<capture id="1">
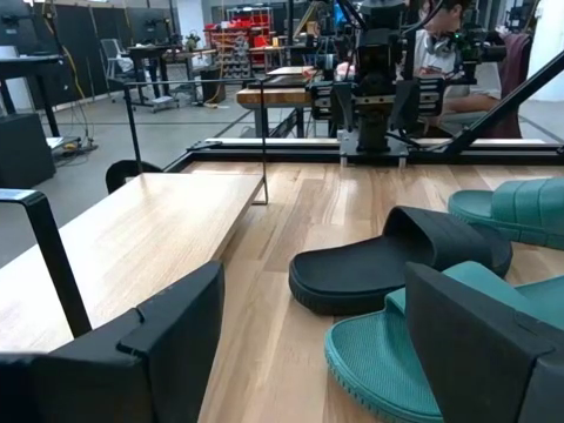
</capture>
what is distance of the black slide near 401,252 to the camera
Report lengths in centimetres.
approximately 39.2 cm

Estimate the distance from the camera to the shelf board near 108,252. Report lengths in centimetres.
approximately 39.9 cm

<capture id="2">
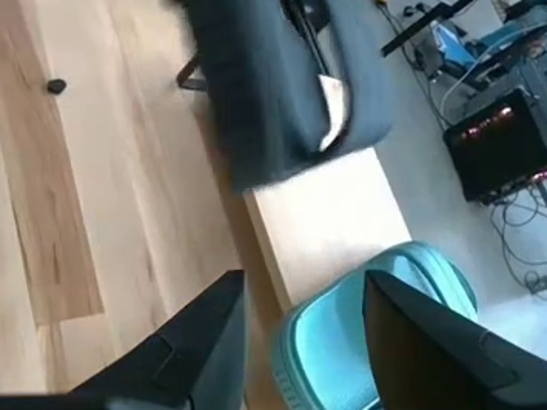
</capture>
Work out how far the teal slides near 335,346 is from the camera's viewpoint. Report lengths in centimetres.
approximately 32.7 cm

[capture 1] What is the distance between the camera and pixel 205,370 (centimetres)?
approximately 8.7 cm

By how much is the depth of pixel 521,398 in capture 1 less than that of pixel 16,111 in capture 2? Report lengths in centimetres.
27.6 cm

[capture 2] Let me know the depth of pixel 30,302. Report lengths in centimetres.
approximately 29.2 cm

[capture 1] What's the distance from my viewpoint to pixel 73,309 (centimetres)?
approximately 18.1 cm

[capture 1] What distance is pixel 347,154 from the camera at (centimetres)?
approximately 74.2 cm

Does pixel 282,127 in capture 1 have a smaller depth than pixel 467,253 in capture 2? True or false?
true

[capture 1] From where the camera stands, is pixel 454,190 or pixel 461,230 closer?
pixel 461,230

